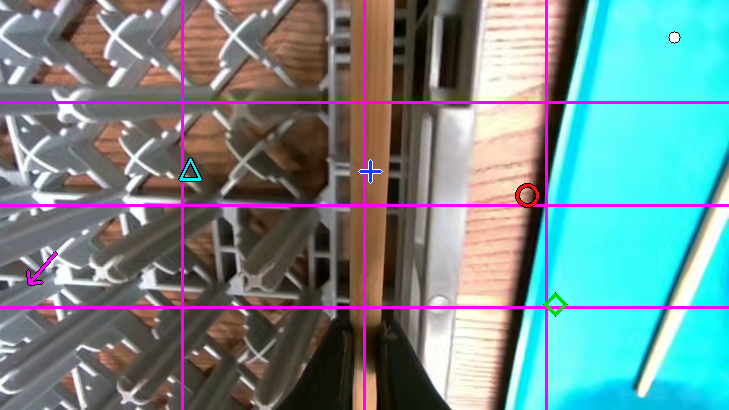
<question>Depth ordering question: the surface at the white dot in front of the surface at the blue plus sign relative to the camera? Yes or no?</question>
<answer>no</answer>
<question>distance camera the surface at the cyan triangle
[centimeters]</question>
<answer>18.7 cm</answer>
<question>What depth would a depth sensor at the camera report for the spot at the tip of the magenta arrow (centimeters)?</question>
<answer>20.6 cm</answer>
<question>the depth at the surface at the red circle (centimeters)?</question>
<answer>19.3 cm</answer>
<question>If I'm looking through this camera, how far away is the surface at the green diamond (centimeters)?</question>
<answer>20.7 cm</answer>
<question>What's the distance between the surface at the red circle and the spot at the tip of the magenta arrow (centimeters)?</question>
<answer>27.9 cm</answer>
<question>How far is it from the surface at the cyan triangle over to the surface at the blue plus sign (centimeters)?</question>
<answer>14.3 cm</answer>
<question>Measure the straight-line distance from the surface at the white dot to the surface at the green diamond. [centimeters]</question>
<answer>14.2 cm</answer>
